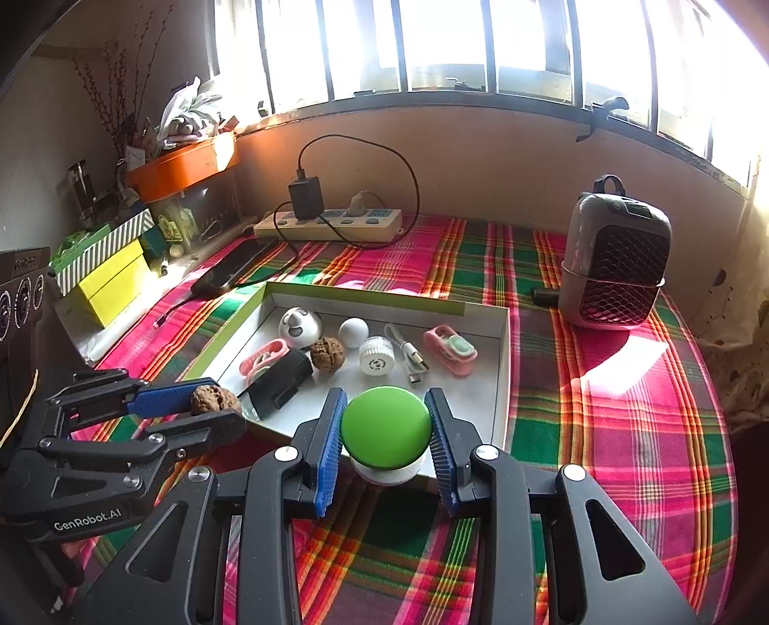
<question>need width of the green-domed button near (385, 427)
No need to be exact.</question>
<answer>3 cm</answer>
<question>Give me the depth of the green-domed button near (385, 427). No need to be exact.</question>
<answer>10 cm</answer>
